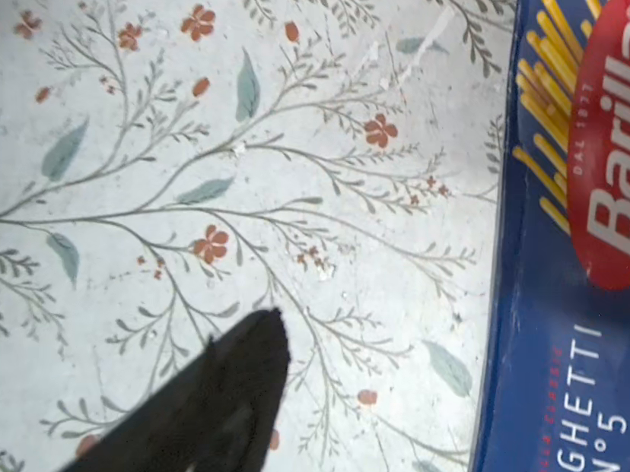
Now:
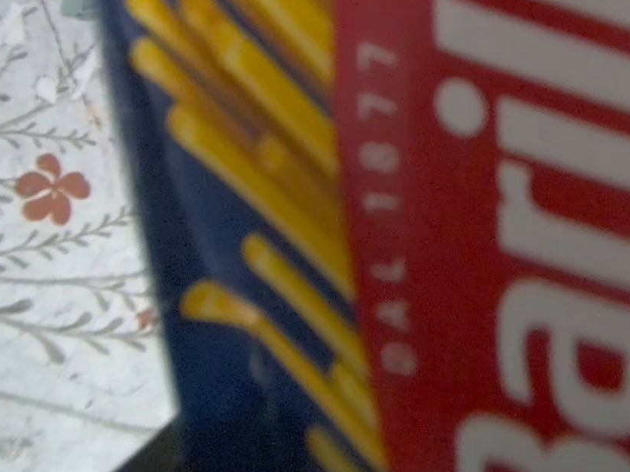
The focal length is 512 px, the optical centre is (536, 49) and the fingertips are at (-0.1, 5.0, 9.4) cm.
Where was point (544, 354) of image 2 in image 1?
[617, 172]
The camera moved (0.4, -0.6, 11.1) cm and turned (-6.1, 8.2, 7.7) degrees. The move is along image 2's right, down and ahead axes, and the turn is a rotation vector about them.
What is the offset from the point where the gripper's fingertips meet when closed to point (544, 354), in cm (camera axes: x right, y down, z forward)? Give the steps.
Match in image 1: (617, 172)
Lens distortion: small
Without the rotation = (617, 172) rotated by (6.1, -8.2, -7.7) degrees = (554, 108)
Shift in y = 108 - 354 = -246 px
Pixels from centre = 108 - 49 = 59 px
Depth = (focal length * move down - pixels from centre * move ahead) / shift = (512 * (-0.6) - 59 * 11.1) / (-246) = (-307.2 - 654.9) / (-246) = -962.1 / (-246) = 3.9 cm
Right of the camera = (x - centre x) * depth / focal length = (544 - 536) * 3.9 / 512 = 0.1 cm
Down from the camera = (y - centre y) * depth / focal length = (354 - 49) * 3.9 / 512 = 2.3 cm
From the fingertips = (right, down, depth) - fingertips = (0.1, 2.3, 3.9) - (-0.1, 5.0, 9.4) = (0.2, -2.7, -5.5) cm
Is that point where the fingertips would close? no
